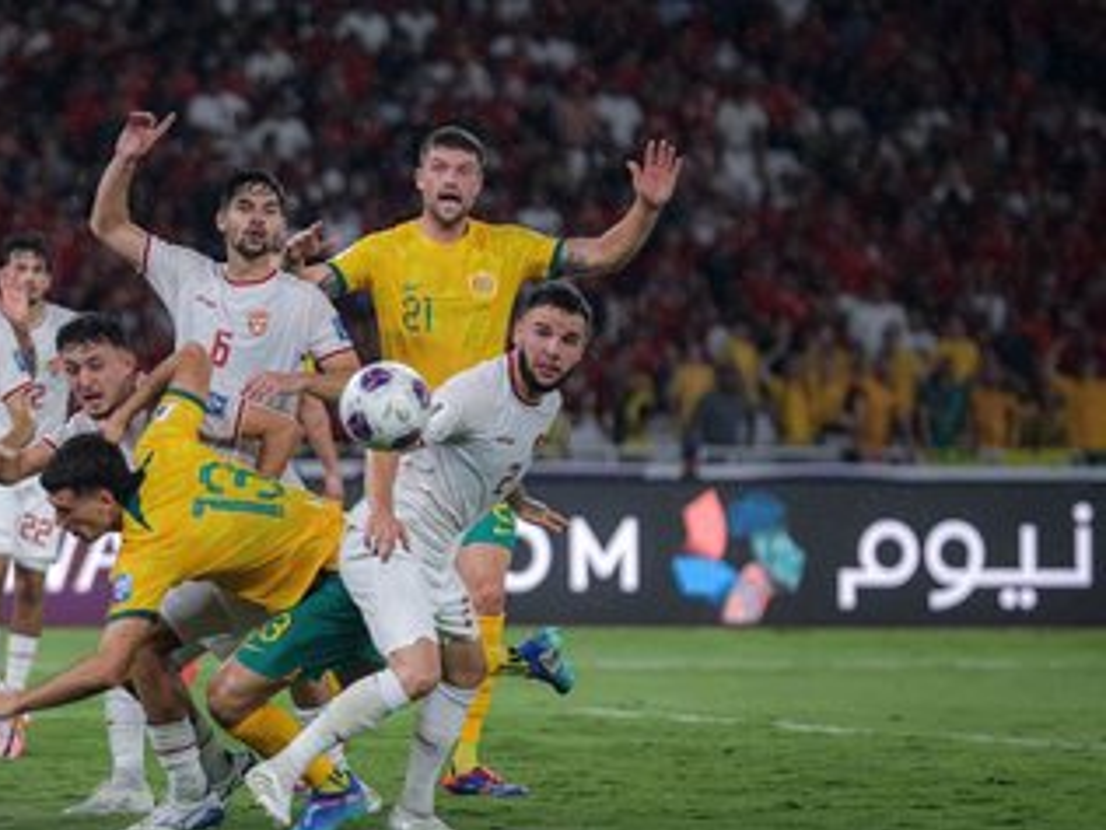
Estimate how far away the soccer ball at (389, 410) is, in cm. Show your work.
Edge pixels: (337, 406), (431, 406)
Physical size ≈ 23.1 cm
Apparent size = 431 - 337 = 94 px
Focal length ≈ 6300 px
Depth = focal length · physical size / apparent size = 6300 · 23.1 / 94 = 1548.2 cm
